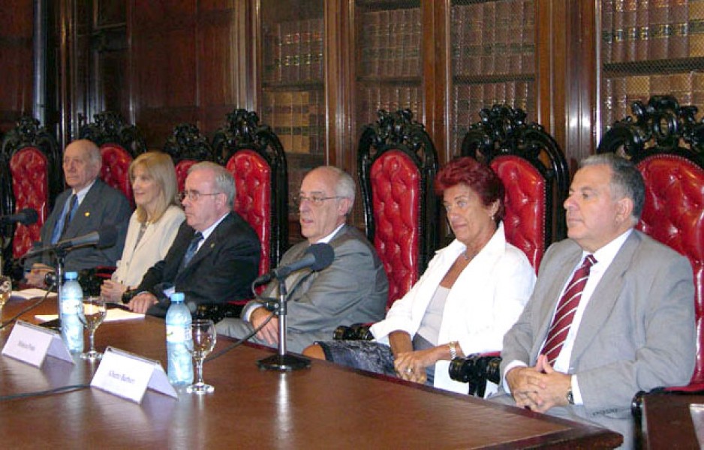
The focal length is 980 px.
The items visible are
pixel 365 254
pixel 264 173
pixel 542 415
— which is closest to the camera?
pixel 542 415

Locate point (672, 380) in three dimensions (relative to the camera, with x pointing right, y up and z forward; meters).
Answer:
(0.88, -0.43, 2.71)

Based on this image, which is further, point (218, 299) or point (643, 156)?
point (218, 299)

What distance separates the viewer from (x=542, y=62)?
4.38 metres

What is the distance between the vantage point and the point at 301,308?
3896 mm

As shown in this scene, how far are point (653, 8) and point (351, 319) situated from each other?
1.76 m

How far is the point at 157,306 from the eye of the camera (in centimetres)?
434

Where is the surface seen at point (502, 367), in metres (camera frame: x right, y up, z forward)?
(0.47, -0.44, 3.06)

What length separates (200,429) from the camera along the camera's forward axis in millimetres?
2057

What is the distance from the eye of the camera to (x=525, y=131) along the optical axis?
3748mm

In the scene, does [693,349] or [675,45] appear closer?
[693,349]

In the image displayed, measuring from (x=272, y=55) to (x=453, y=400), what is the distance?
3861 millimetres

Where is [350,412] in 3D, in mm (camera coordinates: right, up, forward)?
(-2, -416, 2176)

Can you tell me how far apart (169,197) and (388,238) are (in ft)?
5.07

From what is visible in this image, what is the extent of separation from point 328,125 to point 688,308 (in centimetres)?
298

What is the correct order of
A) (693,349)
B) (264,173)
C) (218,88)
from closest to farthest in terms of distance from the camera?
(693,349)
(264,173)
(218,88)

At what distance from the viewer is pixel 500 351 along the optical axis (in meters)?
3.27

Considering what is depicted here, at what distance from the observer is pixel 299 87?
564 cm

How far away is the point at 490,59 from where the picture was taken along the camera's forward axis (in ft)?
15.2

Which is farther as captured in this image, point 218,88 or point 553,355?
point 218,88

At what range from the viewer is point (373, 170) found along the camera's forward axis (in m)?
4.30

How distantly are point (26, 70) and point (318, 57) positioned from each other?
2934mm

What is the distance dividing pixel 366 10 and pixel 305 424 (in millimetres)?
3542
